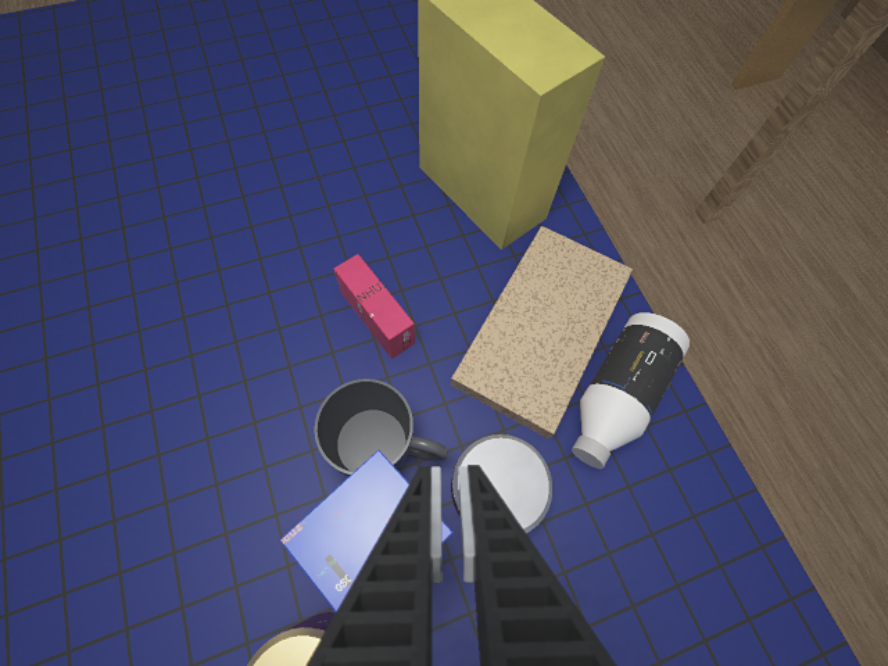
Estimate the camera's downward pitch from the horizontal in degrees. 66°
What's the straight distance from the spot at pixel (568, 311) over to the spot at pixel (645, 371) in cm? 9.9 cm
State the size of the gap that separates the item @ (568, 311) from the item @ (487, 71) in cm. 1.2 cm
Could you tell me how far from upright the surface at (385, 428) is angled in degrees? 90°
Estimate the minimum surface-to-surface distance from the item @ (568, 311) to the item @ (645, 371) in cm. 0.8 cm
